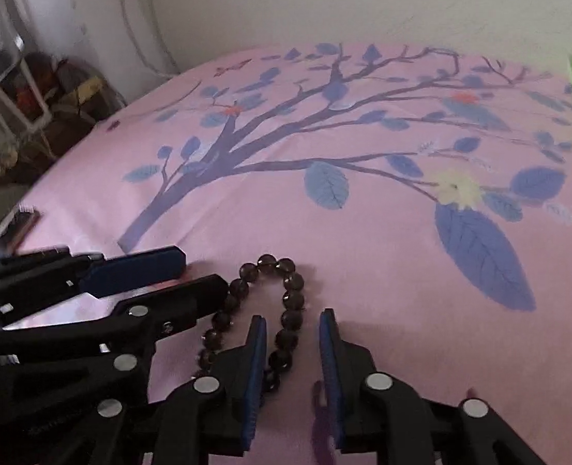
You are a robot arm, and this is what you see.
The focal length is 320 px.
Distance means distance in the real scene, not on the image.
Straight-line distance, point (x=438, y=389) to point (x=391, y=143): 161 millimeters.
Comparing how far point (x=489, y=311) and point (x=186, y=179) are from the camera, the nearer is point (x=489, y=311).
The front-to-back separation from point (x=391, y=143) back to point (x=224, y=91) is 162 millimeters.
